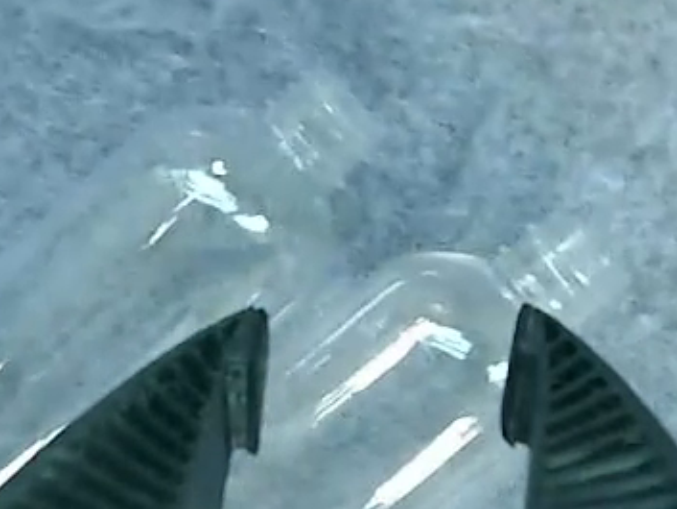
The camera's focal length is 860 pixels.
Camera-wise, the spot at pixel (587, 29) or the spot at pixel (676, 450), which is closer?
A) the spot at pixel (676, 450)
B) the spot at pixel (587, 29)
A
How far is the spot at pixel (365, 504) from me, looking through this camera?
A) 11.4 cm
B) 17.1 cm
B
Find the depth of the spot at pixel (620, 233).
A) 10.7 cm
B) 16.1 cm
B
How far apart are the spot at pixel (282, 239) and the spot at pixel (587, 29) in real space, point to point?
A) 13.2 cm
B) 6.9 cm
C) 25.2 cm
B
How far does the camera sit from the spot at pixel (348, 150)?
A) 9.3 cm
B) 16.4 cm
C) 29.0 cm
D) 51.2 cm
B
Find the depth of the spot at pixel (282, 239).
A) 4.8 cm
B) 31.0 cm
C) 9.0 cm
D) 16.7 cm
D
What is the distance between the spot at pixel (620, 233) and the spot at pixel (676, 450), measured point to point?
A) 4.6 cm
B) 3.1 cm
C) 6.9 cm
D) 10.3 cm
C
What distance is there between the spot at pixel (348, 150) and the spot at pixel (365, 504)?
A) 3.7 cm
B) 6.8 cm
C) 2.0 cm
B
